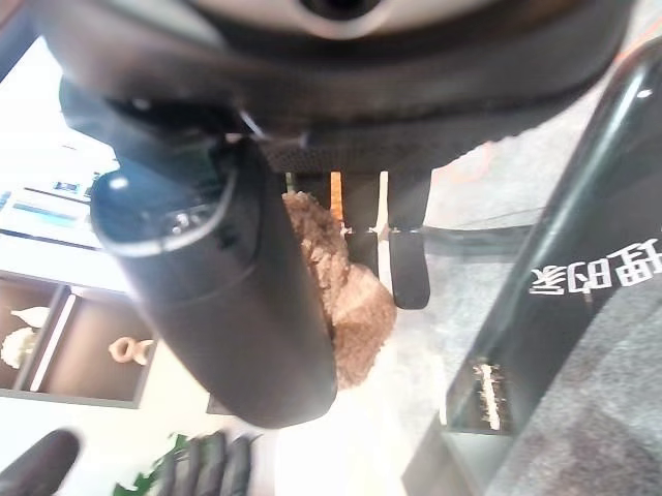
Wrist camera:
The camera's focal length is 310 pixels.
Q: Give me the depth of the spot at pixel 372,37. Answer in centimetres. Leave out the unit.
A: 4.3
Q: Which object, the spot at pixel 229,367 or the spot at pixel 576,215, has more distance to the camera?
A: spot at pixel 576,215
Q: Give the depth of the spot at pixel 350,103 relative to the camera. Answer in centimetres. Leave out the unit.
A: 5.1
